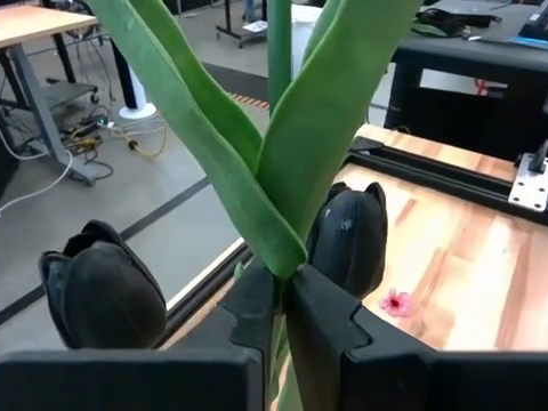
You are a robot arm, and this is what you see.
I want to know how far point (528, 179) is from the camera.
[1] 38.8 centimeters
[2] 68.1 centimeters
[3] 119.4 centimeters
2
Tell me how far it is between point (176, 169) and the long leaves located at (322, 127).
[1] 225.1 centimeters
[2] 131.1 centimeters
1
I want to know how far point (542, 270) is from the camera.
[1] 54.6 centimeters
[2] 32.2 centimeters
1
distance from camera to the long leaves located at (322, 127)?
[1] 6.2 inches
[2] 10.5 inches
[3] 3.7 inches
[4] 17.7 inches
3
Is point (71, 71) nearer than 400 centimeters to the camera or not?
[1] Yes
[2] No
1
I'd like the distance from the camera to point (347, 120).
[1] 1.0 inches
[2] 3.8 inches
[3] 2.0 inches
2
